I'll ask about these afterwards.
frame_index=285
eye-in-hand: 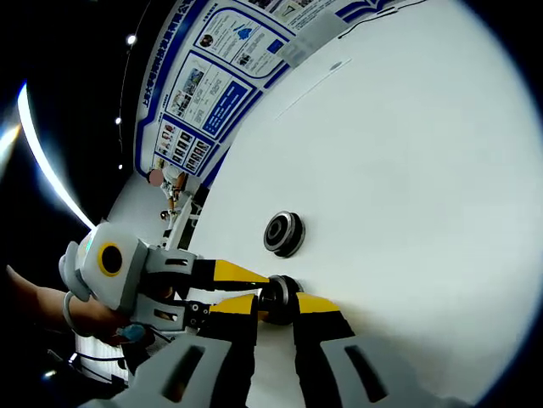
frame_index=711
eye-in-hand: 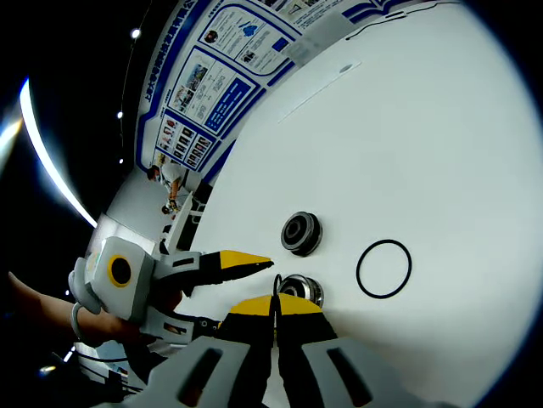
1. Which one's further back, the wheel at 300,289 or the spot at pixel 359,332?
wheel at 300,289
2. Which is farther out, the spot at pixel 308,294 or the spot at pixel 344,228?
spot at pixel 344,228
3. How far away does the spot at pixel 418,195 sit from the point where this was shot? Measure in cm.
10
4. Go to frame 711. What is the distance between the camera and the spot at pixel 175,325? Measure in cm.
11
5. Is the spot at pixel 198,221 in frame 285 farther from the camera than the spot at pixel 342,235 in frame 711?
Yep.
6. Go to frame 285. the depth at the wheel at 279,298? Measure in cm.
12
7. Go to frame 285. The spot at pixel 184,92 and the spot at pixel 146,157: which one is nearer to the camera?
spot at pixel 184,92
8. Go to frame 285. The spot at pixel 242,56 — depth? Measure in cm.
147
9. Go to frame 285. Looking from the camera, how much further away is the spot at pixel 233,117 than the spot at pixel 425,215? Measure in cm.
219
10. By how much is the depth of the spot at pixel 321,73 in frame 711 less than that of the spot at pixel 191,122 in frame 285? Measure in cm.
191
